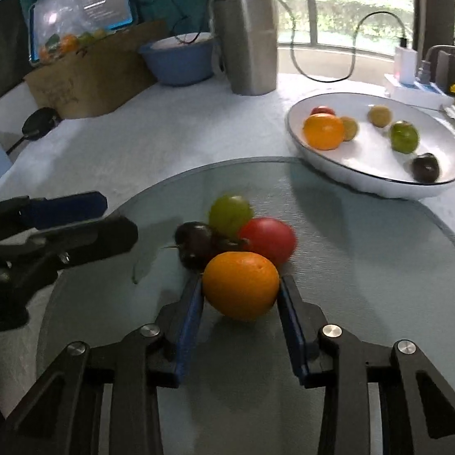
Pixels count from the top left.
Looking at the picture, would you say the orange at (239, 282) is left or right of the white bowl at (365, 163)? -> Left
Suppose the fingers open to 60 millimetres. Is the orange at (239, 282) too wide to slip between them? -> No
Toward the orange at (239, 282) in the image: is the white bowl at (365, 163) moved up or down? -> Down
depth check: moving the orange at (239, 282) to the white bowl at (365, 163), does it go closer to the camera or farther from it? -> Farther
